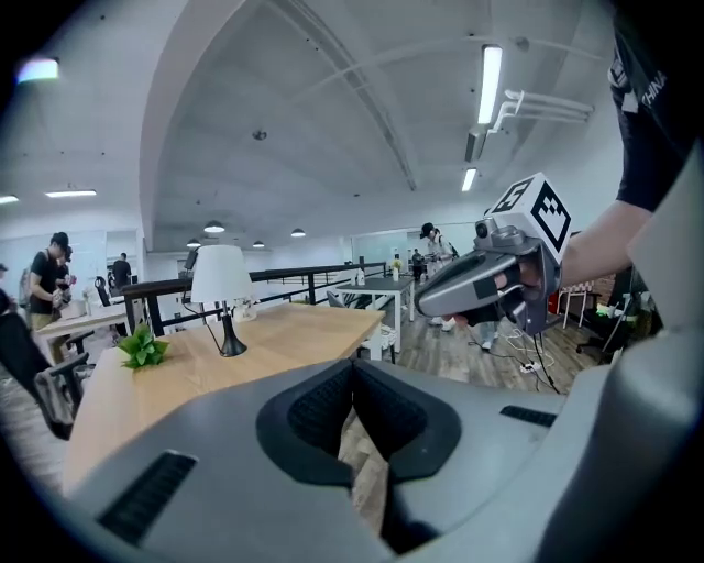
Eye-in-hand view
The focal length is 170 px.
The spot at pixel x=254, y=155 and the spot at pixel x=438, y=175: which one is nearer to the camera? Closer: the spot at pixel x=254, y=155
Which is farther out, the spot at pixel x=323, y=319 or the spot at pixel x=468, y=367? The spot at pixel x=468, y=367, by depth.
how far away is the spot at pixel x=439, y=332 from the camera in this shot I'd estimate 229 cm.
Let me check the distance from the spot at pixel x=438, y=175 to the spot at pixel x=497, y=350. I get 481 cm.
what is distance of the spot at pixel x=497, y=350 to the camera Roughly 155 cm from the viewpoint.
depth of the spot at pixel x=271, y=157 It's about 314 cm away.
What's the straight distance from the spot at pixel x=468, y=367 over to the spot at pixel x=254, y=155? Straight line: 527 cm.
